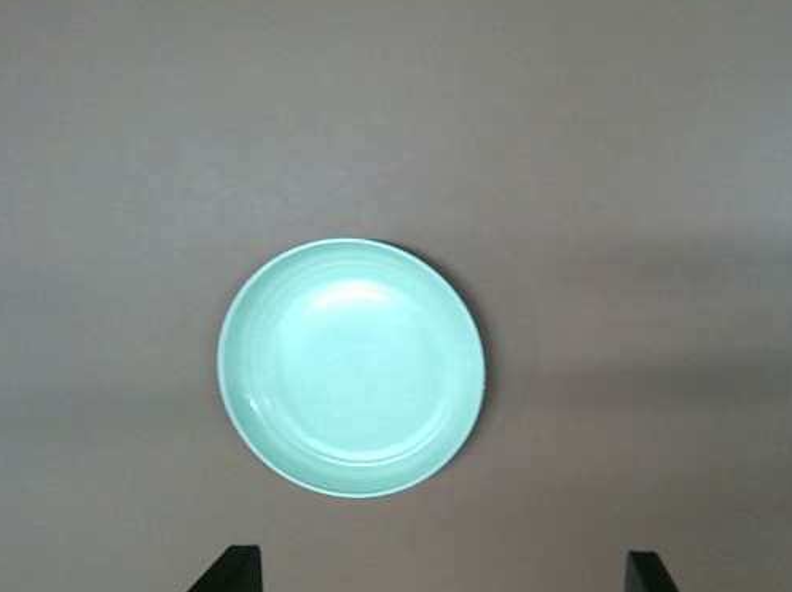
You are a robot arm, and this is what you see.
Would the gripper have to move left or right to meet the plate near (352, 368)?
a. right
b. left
b. left
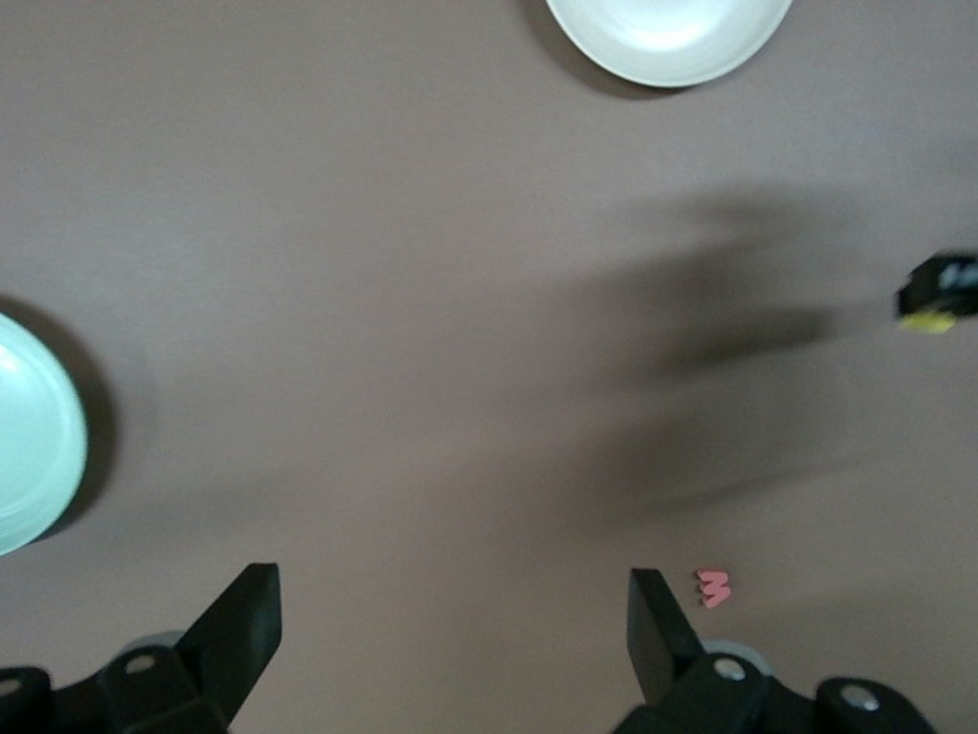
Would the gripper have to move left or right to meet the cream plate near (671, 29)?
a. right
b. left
a. right
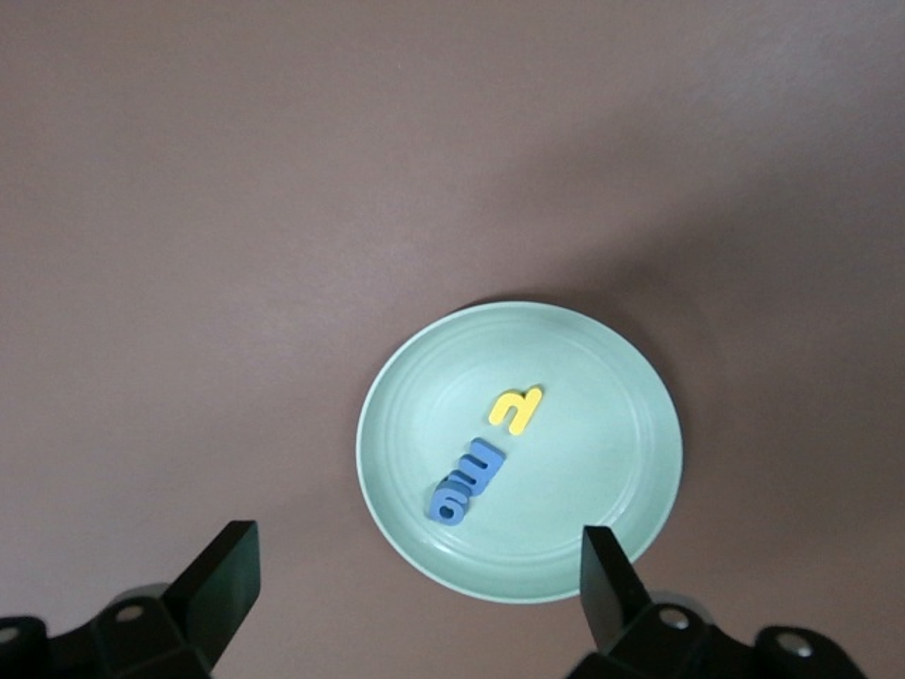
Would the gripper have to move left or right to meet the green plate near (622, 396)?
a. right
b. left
a. right
